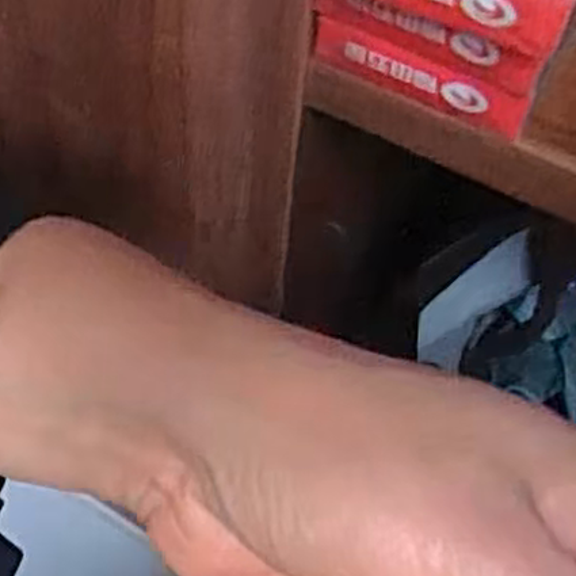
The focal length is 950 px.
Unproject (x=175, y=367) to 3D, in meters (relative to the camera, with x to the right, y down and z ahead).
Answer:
(-0.024, 0.017, 0.201)

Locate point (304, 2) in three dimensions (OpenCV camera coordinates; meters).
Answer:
(0.004, -0.071, 0.238)

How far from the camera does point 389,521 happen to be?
18.0 cm

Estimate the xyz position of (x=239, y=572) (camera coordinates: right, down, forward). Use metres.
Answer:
(-0.011, 0.065, 0.217)

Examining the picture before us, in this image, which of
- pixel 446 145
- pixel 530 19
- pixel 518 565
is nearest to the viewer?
pixel 518 565

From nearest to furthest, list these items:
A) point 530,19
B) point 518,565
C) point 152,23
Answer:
point 518,565
point 530,19
point 152,23

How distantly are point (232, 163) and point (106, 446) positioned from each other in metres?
0.110

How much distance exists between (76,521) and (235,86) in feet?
1.575

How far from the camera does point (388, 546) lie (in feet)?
0.592

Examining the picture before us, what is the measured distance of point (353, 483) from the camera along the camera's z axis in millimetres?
184

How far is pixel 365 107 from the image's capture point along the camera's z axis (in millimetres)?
272

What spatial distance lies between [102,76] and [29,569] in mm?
478

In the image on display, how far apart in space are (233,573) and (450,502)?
0.061 m

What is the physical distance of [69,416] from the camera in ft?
0.693

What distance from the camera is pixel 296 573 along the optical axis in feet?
0.639

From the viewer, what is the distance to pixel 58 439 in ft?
0.708

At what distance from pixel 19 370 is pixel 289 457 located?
6.9cm

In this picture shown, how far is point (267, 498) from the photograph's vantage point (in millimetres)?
190

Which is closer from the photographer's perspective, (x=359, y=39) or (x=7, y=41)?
(x=359, y=39)

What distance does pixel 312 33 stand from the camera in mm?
255

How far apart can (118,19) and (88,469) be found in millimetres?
115

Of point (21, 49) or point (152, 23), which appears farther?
point (21, 49)

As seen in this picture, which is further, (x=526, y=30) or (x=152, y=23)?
(x=152, y=23)
